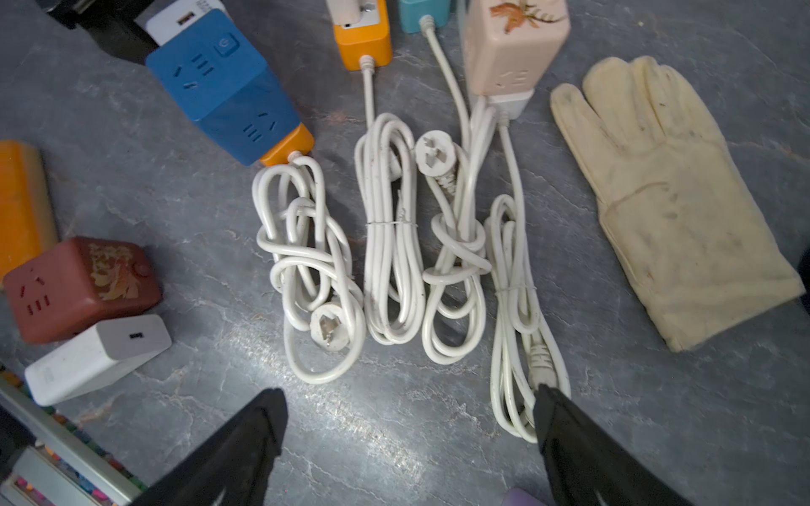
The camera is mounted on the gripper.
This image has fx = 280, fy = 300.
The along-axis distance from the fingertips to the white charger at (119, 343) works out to 0.094 m.
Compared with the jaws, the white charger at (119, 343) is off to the left.
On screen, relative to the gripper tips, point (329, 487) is lower.
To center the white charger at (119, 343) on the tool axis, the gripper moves 0.214 m left and 0.065 m down.
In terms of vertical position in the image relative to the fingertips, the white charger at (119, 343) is further up.
